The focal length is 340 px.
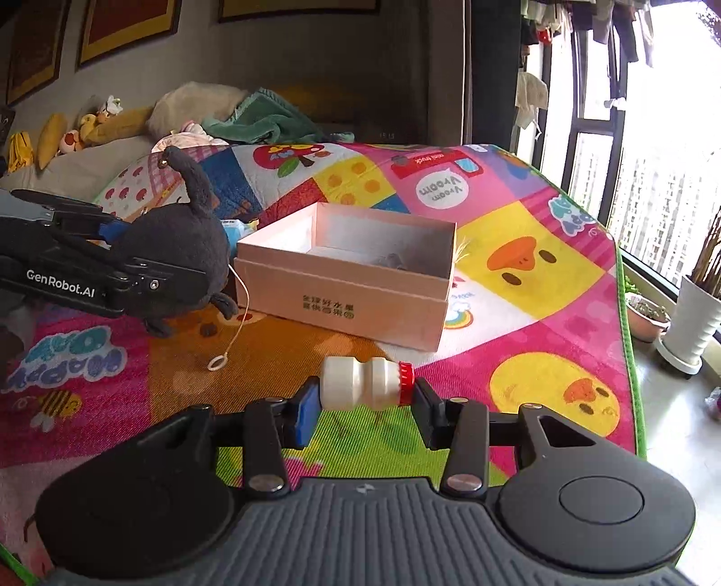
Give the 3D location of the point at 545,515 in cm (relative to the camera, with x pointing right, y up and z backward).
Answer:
(3.0, -3.5, -4.2)

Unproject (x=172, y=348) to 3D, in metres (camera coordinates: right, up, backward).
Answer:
(-0.171, -0.038, -0.262)

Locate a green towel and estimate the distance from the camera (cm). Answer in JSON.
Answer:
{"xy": [257, 119], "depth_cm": 95.1}

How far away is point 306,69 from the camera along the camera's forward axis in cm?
105.1

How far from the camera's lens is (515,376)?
0.880 ft

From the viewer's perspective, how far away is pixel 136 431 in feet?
0.585

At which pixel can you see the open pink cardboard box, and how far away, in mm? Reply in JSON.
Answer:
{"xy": [342, 297], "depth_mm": 285}

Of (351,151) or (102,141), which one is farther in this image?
(102,141)

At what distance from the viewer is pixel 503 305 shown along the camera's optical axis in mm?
376

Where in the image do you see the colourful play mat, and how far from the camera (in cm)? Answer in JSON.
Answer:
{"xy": [540, 270], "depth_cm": 44.7}

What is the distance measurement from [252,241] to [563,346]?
13.29 inches

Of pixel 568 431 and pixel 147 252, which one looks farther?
pixel 147 252

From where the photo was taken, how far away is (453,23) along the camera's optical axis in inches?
23.95

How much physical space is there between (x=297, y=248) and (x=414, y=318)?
0.218m

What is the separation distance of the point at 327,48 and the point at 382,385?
4.533 ft

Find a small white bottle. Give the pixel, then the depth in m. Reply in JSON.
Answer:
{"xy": [360, 390], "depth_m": 0.132}

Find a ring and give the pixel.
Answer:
(217, 362)

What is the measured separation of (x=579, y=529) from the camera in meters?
0.037

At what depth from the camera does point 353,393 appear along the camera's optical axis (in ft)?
0.422

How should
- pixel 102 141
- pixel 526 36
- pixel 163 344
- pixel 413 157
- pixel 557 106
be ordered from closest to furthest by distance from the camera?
pixel 163 344 → pixel 413 157 → pixel 102 141 → pixel 526 36 → pixel 557 106

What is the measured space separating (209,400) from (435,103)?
85.3cm

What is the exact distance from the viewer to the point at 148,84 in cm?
104.3
